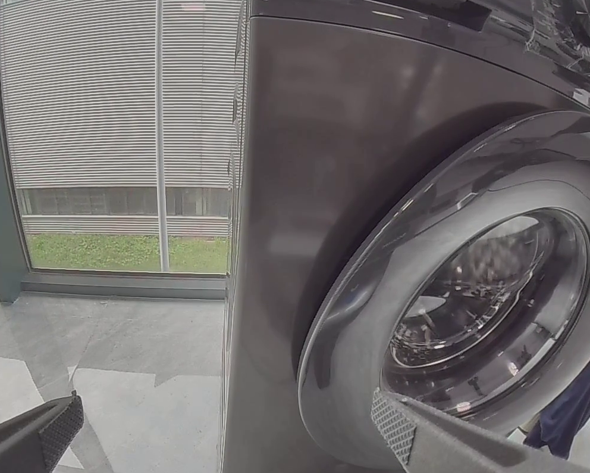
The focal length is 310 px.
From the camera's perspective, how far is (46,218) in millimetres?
860

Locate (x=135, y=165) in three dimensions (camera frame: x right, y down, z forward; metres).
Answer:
(-0.493, -0.230, 0.873)

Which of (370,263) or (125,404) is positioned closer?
(370,263)

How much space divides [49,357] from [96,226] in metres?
0.467

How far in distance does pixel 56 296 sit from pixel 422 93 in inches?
47.20

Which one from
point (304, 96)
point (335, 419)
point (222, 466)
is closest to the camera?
point (304, 96)

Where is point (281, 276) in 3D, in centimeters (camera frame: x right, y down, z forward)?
(-1.1, 3.2, 25.0)

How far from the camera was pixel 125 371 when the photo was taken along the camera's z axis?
0.690 meters

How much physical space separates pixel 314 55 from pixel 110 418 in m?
0.777

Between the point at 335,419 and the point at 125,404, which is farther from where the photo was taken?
the point at 125,404

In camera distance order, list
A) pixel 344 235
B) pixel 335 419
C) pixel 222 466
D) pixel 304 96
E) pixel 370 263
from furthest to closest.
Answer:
pixel 222 466
pixel 335 419
pixel 344 235
pixel 370 263
pixel 304 96

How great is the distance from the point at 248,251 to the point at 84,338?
0.829 metres

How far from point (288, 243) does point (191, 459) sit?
0.574 m

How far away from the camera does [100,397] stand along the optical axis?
597 mm

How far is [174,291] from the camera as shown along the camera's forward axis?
1004mm

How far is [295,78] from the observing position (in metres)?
0.190

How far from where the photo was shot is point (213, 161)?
3.045 feet

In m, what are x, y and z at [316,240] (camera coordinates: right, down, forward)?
(0.016, 0.003, 0.243)

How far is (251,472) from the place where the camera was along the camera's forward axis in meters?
0.393

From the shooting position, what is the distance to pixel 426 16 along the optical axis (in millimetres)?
185

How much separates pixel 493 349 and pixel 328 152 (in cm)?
43.5

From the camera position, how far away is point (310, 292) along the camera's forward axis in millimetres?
262

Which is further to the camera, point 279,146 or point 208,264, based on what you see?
point 208,264
